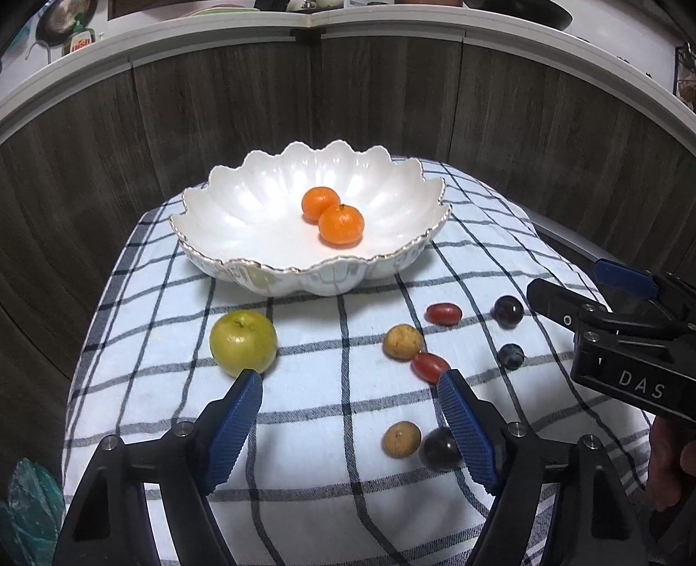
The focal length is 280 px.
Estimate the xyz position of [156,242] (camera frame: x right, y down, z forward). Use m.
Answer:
(-0.257, -0.058, 0.313)

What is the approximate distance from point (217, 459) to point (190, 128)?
0.57m

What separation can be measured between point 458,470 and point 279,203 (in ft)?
1.14

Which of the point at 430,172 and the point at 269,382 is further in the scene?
the point at 430,172

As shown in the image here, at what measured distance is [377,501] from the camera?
127mm

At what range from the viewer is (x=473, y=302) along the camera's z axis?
0.798 feet

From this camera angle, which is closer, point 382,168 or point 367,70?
point 382,168

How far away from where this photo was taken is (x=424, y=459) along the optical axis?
0.14m

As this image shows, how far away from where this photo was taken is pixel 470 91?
416 millimetres

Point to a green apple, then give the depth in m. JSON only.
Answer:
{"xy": [244, 341], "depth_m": 0.168}

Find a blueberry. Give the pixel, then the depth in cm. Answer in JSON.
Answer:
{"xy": [510, 356], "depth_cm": 18.6}

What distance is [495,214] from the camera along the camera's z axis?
356 mm

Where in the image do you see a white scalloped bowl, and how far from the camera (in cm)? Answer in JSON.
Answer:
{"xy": [261, 243], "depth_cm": 29.7}

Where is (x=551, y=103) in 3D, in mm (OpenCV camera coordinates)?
(362, -331, 331)

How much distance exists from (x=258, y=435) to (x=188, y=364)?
86 mm

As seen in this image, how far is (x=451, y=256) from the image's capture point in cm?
29.2

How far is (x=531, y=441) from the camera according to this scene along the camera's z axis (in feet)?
0.20

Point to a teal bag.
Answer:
(27, 505)

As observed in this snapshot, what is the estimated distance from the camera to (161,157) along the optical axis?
0.40 meters

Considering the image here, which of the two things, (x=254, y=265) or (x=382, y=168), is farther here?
(x=382, y=168)

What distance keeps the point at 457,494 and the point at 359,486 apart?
0.200 feet
